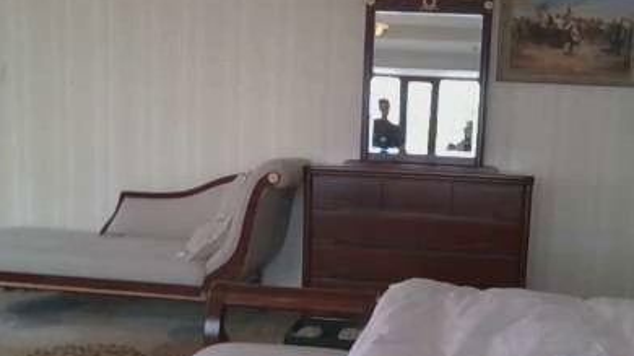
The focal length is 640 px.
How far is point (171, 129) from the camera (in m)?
3.689
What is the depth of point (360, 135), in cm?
364.5
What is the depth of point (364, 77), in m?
3.564
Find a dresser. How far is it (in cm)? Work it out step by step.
Location: (386, 223)
Edges: (305, 224), (526, 229)
Apparent size = sqrt((526 - 305)**2 + (229 - 224)**2) = 221 px
Actual size ~ 111.1 cm
Distance from the camera = focal length * actual size / apparent size = 640 * 111.1 / 221 = 321.7 cm
